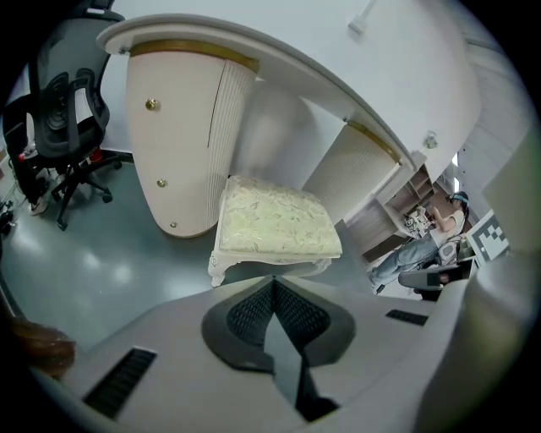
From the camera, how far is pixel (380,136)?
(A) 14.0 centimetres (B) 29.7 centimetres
B
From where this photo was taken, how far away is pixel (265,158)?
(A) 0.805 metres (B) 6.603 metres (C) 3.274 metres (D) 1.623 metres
A
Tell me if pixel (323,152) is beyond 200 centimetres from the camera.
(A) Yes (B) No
B
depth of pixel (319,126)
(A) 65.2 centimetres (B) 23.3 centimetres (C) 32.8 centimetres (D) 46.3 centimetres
A
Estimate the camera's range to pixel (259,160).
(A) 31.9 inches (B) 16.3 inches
A
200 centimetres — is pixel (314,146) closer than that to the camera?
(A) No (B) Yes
B
